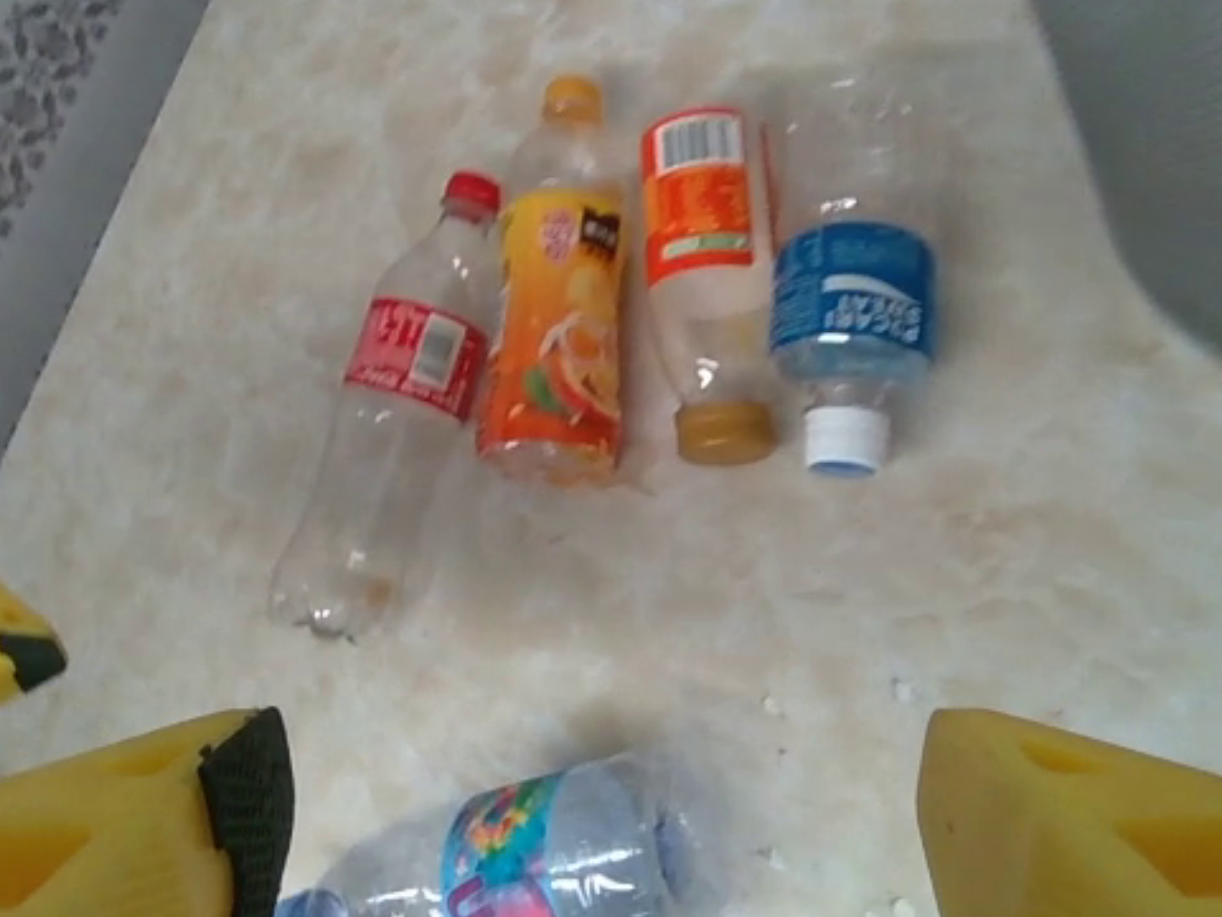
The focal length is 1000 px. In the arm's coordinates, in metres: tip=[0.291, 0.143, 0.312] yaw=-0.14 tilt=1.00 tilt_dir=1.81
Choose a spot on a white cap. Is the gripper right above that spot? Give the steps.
White cap: at (847, 435)
Spot straight below the gripper: (1054, 828)
Gap right in the picture ~ -0.041 m
Gap up in the picture ~ 0.132 m
Picture right, in the arm's axes = (cos(yaw), sin(yaw)) = (cos(-0.14), sin(-0.14)) = (0.990, -0.140)
Picture up, in the arm's axes = (-sin(yaw), cos(yaw)) = (0.140, 0.990)
Move = gap right * picture right + gap up * picture up = -0.041 * (0.990, -0.140) + 0.132 * (0.140, 0.990) = (-0.022, 0.136) m
Goal = tip + move = (0.291, 0.143) + (-0.022, 0.136) = (0.269, 0.279) m
Length of the move = sqrt((-0.022)**2 + 0.136**2) = 0.138 m
Lined up (within 0.02 m)? 0.138 >= 0.02, so no
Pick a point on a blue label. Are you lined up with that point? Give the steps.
Blue label: at (859, 280)
Spot straight below the gripper: (1054, 828)
Gap right in the picture ~ -0.024 m
Gap up in the picture ~ 0.181 m
Picture right, in the arm's axes = (cos(yaw), sin(yaw)) = (cos(-0.14), sin(-0.14)) = (0.990, -0.140)
Picture up, in the arm's axes = (-sin(yaw), cos(yaw)) = (0.140, 0.990)
Move = gap right * picture right + gap up * picture up = -0.024 * (0.990, -0.140) + 0.181 * (0.140, 0.990) = (0.002, 0.183) m
Goal = tip + move = (0.291, 0.143) + (0.002, 0.183) = (0.293, 0.326) m
Length of the move = sqrt(0.002**2 + 0.183**2) = 0.183 m
Lined up (within 0.02 m)? 0.183 >= 0.02, so no
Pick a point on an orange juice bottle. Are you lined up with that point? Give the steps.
Orange juice bottle: at (550, 422)
Spot straight below the gripper: (1054, 828)
Gap right in the picture ~ -0.160 m
Gap up in the picture ~ 0.157 m
Picture right, in the arm's axes = (cos(yaw), sin(yaw)) = (cos(-0.14), sin(-0.14)) = (0.990, -0.140)
Picture up, in the arm's axes = (-sin(yaw), cos(yaw)) = (0.140, 0.990)
Move = gap right * picture right + gap up * picture up = -0.160 * (0.990, -0.140) + 0.157 * (0.140, 0.990) = (-0.136, 0.178) m
Goal = tip + move = (0.291, 0.143) + (-0.136, 0.178) = (0.155, 0.321) m
Length of the move = sqrt((-0.136)**2 + 0.178**2) = 0.224 m
Lined up (within 0.02 m)? 0.224 >= 0.02, so no
